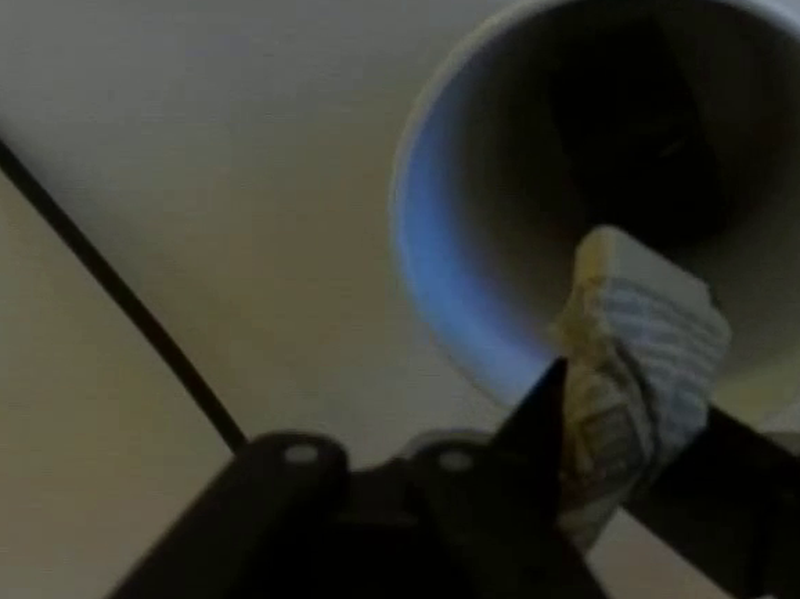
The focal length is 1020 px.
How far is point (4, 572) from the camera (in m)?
0.387
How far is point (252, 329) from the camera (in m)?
0.321
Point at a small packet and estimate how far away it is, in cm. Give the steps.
Pixel: (649, 329)
Opposite edges: (566, 379), (706, 417)
Size in the image = √((706 − 566)² + (417 − 379)²) = 145 px
Physical size ≈ 2.0 cm
Distance from the camera = focal length × physical size ÷ size in the image = 1020 × 2.0 ÷ 145 = 14.1 cm
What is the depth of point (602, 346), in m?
0.133
